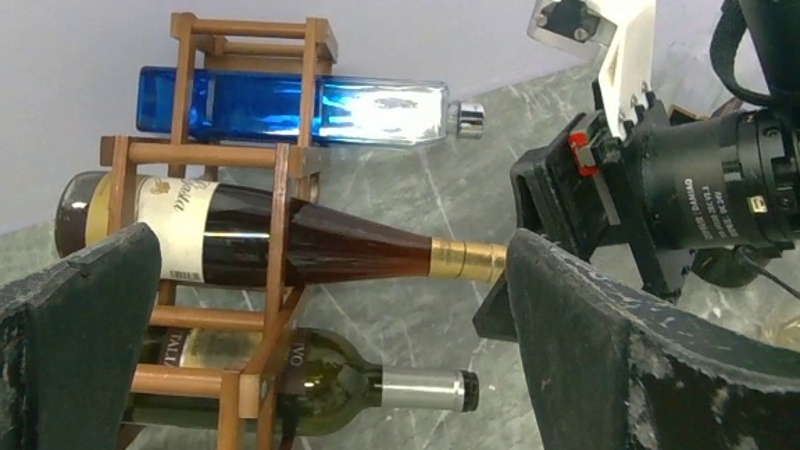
Prompt: If the blue bottle at pixel (375, 113) is pushed straight away from the wine bottle at pixel (207, 217), which way does the blue bottle at pixel (375, 113) slide in the image, right or left?
[1] left
[2] right
Response: 2

Prompt: Once the photo is flipped top to bottom, which side of the frame holds the wine bottle at pixel (207, 217), left or right?
[1] left
[2] right
Response: 1

Prompt: Would the part of the wine rack at pixel (245, 390) be in the half of this photo touching the neighbouring image if the neighbour went on the left?
[1] yes
[2] no
Response: 1

Prompt: If a horizontal line swept down the image from its top edge, which would it touch first, the wine bottle at pixel (207, 217) or the blue bottle at pixel (375, 113)?
[1] the wine bottle
[2] the blue bottle
Response: 2

